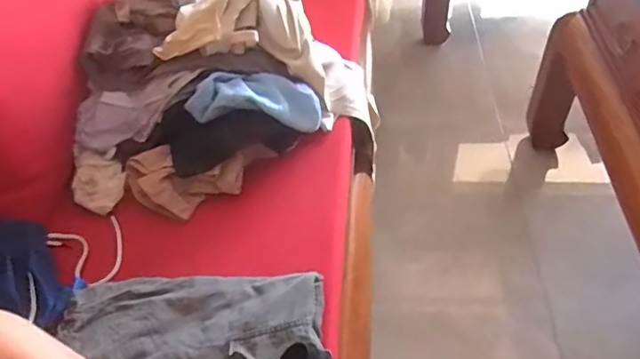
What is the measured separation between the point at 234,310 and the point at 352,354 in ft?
0.797

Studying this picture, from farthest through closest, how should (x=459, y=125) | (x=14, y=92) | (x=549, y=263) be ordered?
(x=459, y=125) > (x=549, y=263) > (x=14, y=92)

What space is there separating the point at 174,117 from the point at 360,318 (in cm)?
41.7

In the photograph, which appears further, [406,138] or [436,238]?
[406,138]

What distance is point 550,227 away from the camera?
1.254 metres

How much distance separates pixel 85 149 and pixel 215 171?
0.226 m

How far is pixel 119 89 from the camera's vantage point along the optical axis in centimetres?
79.9

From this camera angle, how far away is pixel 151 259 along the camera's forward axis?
69.6cm

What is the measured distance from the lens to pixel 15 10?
0.623 metres

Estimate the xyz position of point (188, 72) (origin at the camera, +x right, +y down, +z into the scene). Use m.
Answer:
(-0.199, -0.162, 0.794)

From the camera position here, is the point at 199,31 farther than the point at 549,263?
No

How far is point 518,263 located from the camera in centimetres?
122.3

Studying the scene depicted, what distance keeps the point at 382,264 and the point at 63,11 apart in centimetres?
83.0

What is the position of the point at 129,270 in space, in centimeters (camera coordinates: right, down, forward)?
(-24.9, 11.9, 68.8)

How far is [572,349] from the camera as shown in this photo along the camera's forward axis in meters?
1.069

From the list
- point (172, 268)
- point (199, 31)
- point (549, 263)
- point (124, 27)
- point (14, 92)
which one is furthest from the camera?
point (549, 263)

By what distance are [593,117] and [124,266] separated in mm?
931

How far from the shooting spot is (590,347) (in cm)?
109.0

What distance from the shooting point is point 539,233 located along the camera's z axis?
4.132ft

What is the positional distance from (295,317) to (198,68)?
16.78 inches

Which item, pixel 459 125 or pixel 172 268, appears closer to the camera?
pixel 172 268

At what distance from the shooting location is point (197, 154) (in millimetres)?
770

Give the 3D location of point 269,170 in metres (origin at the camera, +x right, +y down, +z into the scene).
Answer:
(-0.074, -0.014, 0.778)
